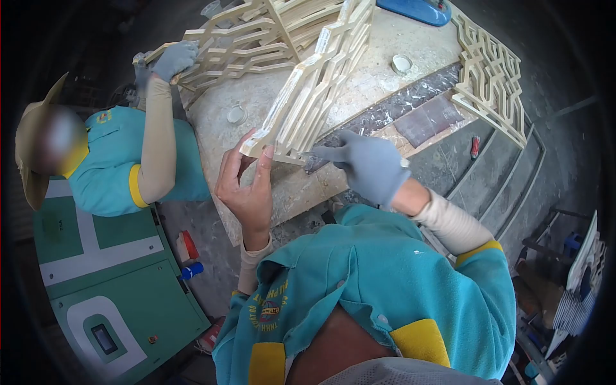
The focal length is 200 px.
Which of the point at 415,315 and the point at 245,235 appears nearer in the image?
the point at 415,315

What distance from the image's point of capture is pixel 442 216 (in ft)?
0.757

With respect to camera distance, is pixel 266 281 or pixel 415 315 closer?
pixel 415 315

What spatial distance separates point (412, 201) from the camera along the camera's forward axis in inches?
9.25

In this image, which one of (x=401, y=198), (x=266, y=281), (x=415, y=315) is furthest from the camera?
(x=266, y=281)

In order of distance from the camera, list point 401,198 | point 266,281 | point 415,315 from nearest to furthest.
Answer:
point 415,315, point 401,198, point 266,281

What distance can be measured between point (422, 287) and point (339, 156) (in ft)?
0.673

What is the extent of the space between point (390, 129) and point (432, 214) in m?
0.329

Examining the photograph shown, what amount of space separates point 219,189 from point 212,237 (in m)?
1.719

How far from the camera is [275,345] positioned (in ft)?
0.458

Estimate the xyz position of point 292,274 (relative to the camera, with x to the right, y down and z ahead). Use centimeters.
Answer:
(-2.5, 9.9, 23.7)

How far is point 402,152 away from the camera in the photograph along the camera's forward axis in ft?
1.524

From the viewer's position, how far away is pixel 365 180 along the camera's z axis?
0.246m

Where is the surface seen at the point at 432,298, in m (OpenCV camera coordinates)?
(0.127, 0.108, 0.159)

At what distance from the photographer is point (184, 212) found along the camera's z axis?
1707 millimetres

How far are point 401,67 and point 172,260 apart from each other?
86.99 inches

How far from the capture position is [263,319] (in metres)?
0.205

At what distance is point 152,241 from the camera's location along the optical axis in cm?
138.2

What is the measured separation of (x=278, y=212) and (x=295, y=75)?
401 mm

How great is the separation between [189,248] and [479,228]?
207.9 centimetres

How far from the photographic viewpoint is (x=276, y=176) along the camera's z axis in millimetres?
582

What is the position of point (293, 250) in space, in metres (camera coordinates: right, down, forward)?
(-0.026, 0.078, 0.275)
